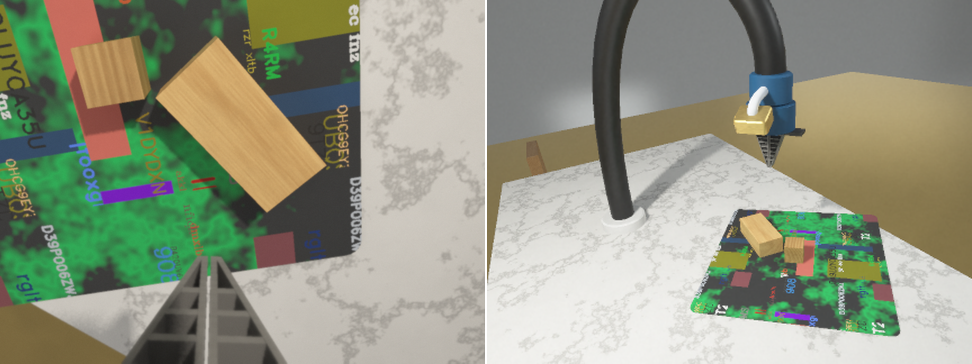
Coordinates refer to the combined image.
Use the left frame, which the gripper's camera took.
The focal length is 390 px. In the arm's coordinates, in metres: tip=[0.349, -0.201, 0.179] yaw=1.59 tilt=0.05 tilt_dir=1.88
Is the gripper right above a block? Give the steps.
Block: at (240, 125)
Where the gripper would land: (202, 134)
Gap right in the picture: about 0.020 m
Gap up in the picture: about 0.015 m
Picture right, in the arm's axes = (cos(yaw), sin(yaw)) = (cos(1.59), sin(1.59)) = (-0.019, 1.000)
Picture up, in the arm's axes = (-sin(yaw), cos(yaw)) = (-1.000, -0.019)
Move = gap right * picture right + gap up * picture up = 0.020 * (-0.019, 1.000) + 0.015 * (-1.000, -0.019) = (-0.015, 0.020) m
Target = tip + move = (0.349, -0.201) + (-0.015, 0.020) = (0.334, -0.181) m
Distance to move = sqrt((-0.015)^2 + 0.020^2) = 0.025 m
Lined up (within 0.02 m)? 0.025 >= 0.02, so no
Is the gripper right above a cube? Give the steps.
Cube: at (112, 72)
Where the gripper would land: (202, 134)
Gap right in the picture: about -0.047 m
Gap up in the picture: about 0.041 m
Picture right, in the arm's axes = (cos(yaw), sin(yaw)) = (cos(1.59), sin(1.59)) = (-0.019, 1.000)
Picture up, in the arm's axes = (-sin(yaw), cos(yaw)) = (-1.000, -0.019)
Move = gap right * picture right + gap up * picture up = -0.047 * (-0.019, 1.000) + 0.041 * (-1.000, -0.019) = (-0.040, -0.048) m
Target = tip + move = (0.349, -0.201) + (-0.040, -0.048) = (0.309, -0.249) m
Distance to move = sqrt((-0.040)^2 + (-0.048)^2) = 0.062 m
Lined up (within 0.02 m)? 0.062 >= 0.02, so no
